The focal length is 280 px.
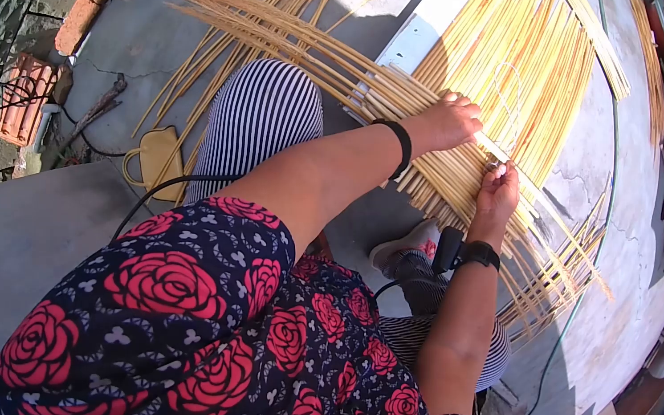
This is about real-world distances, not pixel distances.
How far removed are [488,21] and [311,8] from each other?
434mm

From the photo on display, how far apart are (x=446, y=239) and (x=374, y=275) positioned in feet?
1.421

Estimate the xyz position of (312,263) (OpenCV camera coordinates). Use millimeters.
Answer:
(-23, 70, 341)

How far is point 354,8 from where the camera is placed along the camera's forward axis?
1.886 ft

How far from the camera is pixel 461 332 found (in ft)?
0.972

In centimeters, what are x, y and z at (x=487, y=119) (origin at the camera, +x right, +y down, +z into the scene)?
(29.4, -15.9, 43.3)

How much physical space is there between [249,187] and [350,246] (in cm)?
60.6

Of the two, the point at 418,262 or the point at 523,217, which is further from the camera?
the point at 418,262

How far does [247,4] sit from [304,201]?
385mm

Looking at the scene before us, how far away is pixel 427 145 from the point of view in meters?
0.364

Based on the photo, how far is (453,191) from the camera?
1.468ft

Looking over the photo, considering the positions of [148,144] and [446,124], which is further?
[148,144]

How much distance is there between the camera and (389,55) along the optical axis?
0.408 m

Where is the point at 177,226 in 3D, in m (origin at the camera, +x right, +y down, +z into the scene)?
(-0.078, 0.010, 0.124)

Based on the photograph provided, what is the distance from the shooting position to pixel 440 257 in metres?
0.382

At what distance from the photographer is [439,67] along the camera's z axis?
40.7cm

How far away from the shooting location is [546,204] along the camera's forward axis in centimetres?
43.7

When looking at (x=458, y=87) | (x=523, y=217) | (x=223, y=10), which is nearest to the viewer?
(x=223, y=10)

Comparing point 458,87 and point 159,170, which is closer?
point 458,87

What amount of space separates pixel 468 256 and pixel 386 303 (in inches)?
20.89

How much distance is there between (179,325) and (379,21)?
0.762m

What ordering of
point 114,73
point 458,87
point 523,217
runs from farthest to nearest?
1. point 114,73
2. point 523,217
3. point 458,87

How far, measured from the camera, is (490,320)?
30.8 cm
